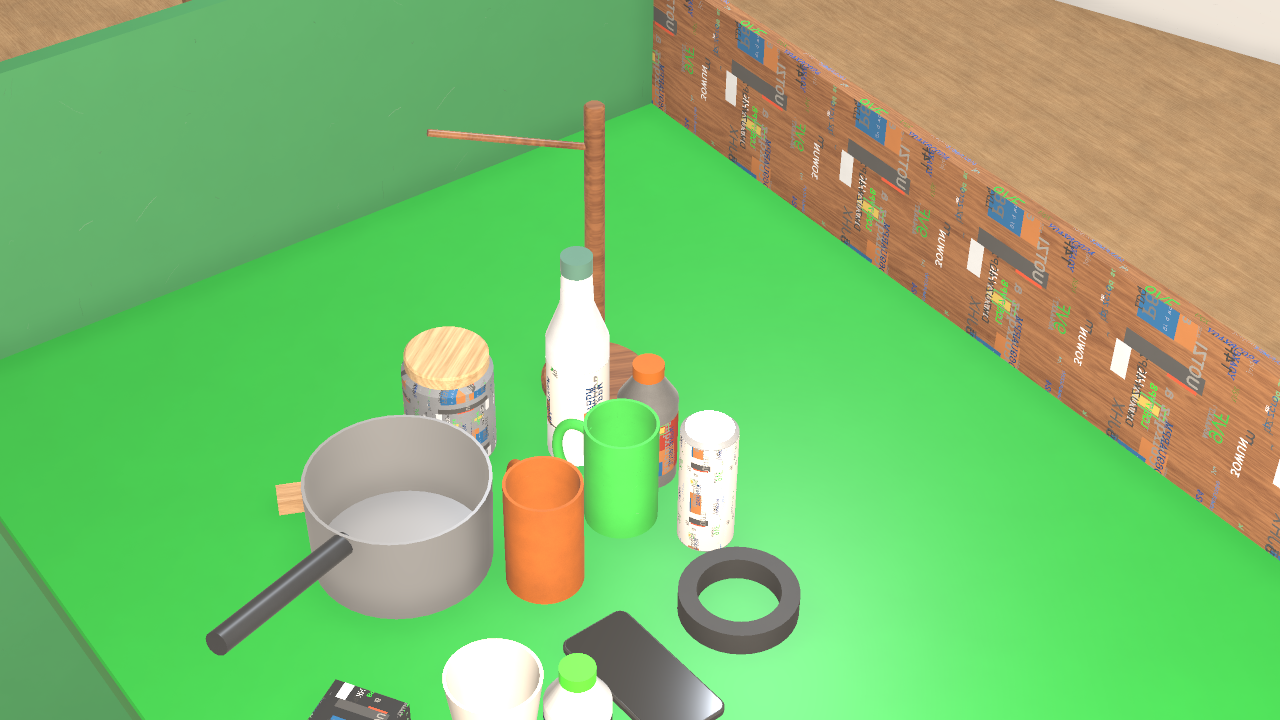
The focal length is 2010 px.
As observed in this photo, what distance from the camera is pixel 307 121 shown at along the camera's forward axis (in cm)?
213.5

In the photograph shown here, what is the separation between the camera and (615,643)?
1.754 m

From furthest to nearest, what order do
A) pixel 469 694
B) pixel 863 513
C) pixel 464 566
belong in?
pixel 863 513 → pixel 464 566 → pixel 469 694

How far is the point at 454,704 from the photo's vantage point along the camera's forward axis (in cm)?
158.7

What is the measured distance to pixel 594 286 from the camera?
76.58 inches

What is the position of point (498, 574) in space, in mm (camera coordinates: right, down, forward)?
(-129, 195, 1828)

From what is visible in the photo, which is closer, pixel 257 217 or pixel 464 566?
pixel 464 566

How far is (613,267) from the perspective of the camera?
218.7cm

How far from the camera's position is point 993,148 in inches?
147.98

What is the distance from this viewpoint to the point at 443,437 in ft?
6.085

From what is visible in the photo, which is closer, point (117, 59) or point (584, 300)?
point (584, 300)

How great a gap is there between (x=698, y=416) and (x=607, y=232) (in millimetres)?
489

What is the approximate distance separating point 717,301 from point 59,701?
92.4 centimetres

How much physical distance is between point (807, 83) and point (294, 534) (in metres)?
0.746

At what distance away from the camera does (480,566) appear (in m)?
1.805

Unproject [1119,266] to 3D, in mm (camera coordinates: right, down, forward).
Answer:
(452, -88, 1891)

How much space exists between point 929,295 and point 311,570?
775 millimetres

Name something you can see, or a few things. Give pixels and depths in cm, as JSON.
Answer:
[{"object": "phone", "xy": [643, 672], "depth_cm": 172.9}]
